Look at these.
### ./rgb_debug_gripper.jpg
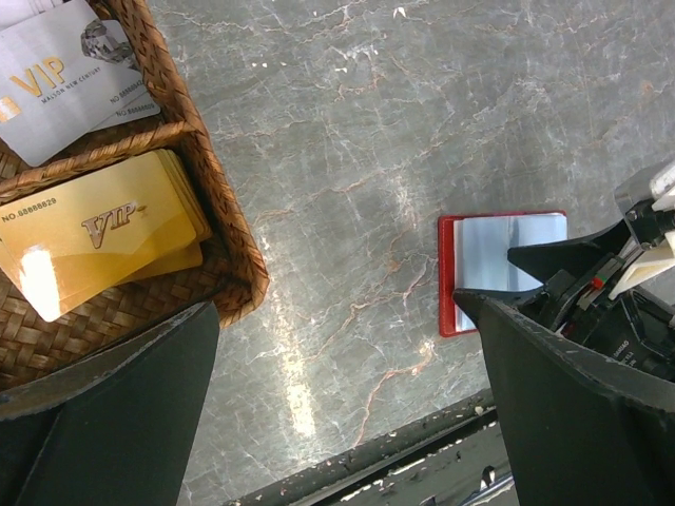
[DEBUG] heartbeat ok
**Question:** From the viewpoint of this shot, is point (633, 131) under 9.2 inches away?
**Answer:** nope

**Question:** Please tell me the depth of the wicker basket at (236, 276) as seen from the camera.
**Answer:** ~11.3 inches

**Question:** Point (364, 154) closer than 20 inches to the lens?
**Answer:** yep

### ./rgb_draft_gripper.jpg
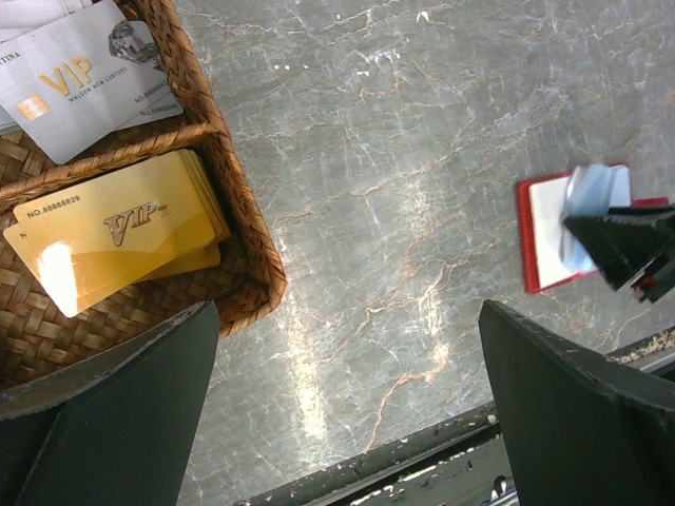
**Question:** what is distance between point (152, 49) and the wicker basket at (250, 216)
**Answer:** ~4.6 inches

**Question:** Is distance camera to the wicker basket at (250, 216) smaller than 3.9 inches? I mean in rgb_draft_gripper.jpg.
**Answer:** nope

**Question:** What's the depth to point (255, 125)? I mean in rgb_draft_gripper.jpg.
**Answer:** ~11.9 inches

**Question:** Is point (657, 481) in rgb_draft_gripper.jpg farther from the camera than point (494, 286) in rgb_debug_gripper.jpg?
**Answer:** nope

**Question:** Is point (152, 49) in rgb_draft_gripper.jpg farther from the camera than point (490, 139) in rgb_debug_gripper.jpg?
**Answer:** nope

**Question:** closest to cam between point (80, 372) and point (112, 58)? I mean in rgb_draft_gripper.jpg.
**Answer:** point (80, 372)

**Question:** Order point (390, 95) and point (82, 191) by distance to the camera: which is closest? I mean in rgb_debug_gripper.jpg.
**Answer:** point (82, 191)

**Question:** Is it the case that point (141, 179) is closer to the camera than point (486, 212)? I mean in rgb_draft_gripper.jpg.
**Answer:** yep

